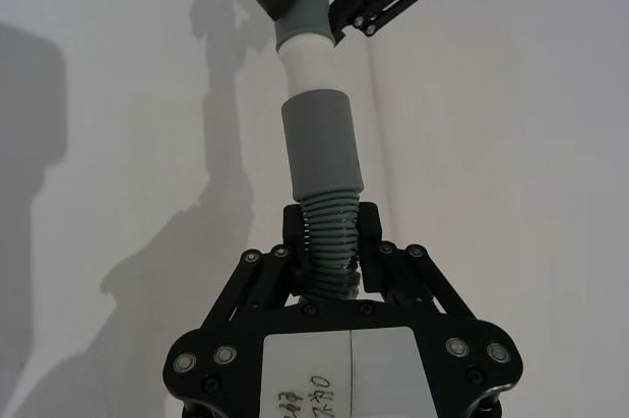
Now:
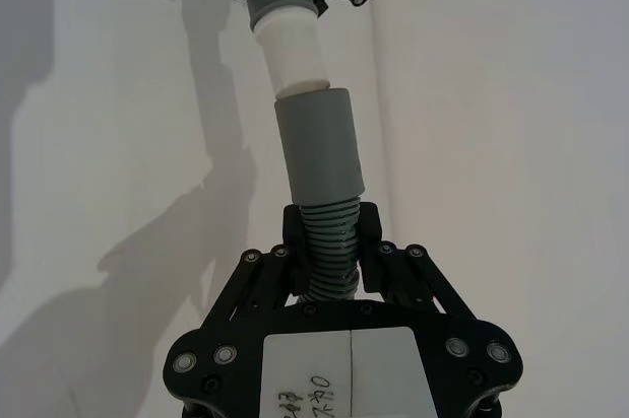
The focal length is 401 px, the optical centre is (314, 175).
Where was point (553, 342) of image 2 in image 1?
[564, 401]
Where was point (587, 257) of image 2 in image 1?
[586, 308]
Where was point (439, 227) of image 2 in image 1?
hidden
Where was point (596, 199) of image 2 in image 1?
[587, 250]
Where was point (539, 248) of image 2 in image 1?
[538, 300]
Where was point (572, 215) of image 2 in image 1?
[566, 266]
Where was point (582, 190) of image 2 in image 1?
[572, 241]
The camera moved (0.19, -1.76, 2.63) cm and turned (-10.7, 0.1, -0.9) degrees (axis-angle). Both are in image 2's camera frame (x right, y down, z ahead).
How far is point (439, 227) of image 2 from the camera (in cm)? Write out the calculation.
Same point in image 1: hidden, so can't triangulate
Depth by eye ≈ 44.7 cm
